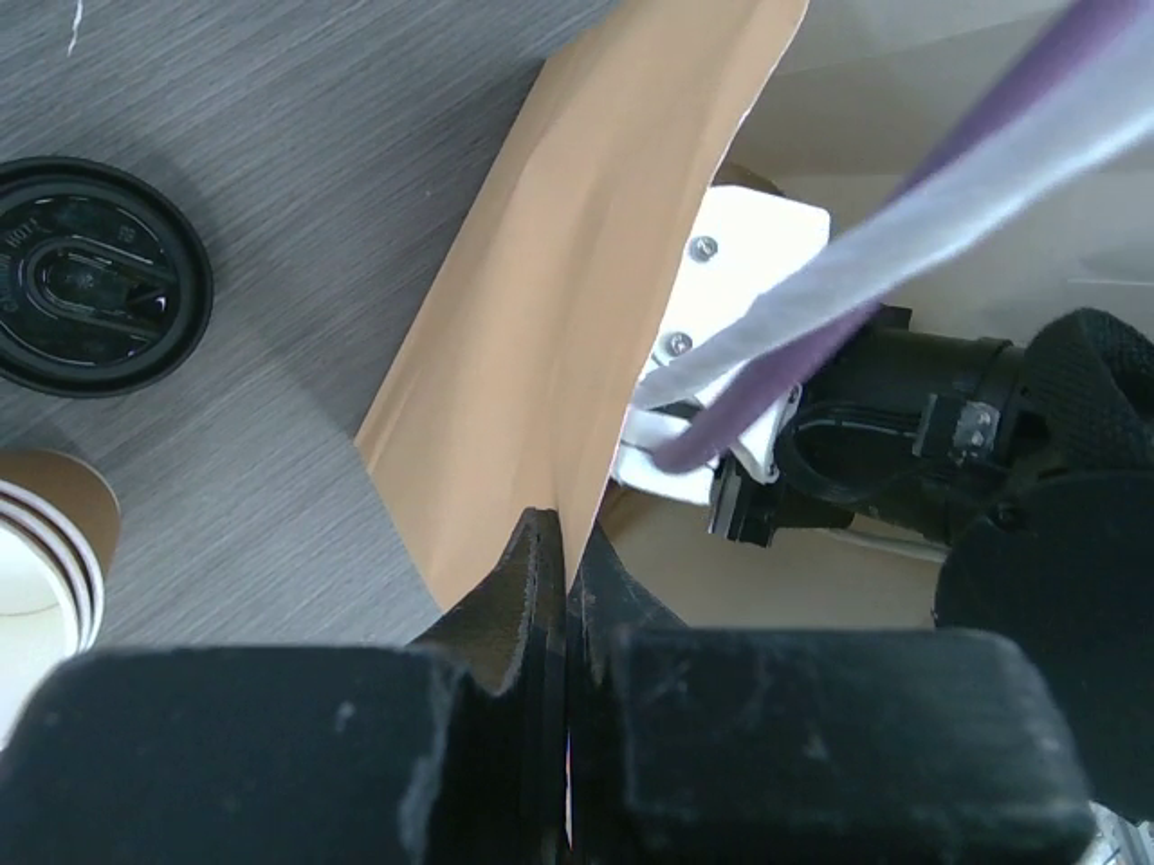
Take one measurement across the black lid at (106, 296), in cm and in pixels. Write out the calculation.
Physical size ≈ 8.5 cm
Endpoints: (106, 166), (106, 395)
Apparent size = 395 - 166 = 229 px
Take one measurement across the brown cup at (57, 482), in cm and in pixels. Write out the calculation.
Physical size ≈ 4.9 cm
Endpoints: (22, 451), (118, 538)
Apparent size = √((118 - 22)² + (538 - 451)²) = 130 px
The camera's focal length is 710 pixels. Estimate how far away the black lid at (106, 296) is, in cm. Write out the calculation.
Distance = focal length · physical size / apparent size = 710 · 8.5 / 229 = 26.4 cm
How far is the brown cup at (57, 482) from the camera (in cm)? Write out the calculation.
Distance = focal length · physical size / apparent size = 710 · 4.9 / 130 = 26.8 cm
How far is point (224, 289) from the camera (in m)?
0.31
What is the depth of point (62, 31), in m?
0.27
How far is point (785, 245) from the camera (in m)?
0.14
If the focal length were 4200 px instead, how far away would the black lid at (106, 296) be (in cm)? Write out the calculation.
Distance = focal length · physical size / apparent size = 4200 · 8.5 / 229 = 155.9 cm
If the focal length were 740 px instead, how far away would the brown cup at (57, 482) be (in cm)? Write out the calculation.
Distance = focal length · physical size / apparent size = 740 · 4.9 / 130 = 27.9 cm
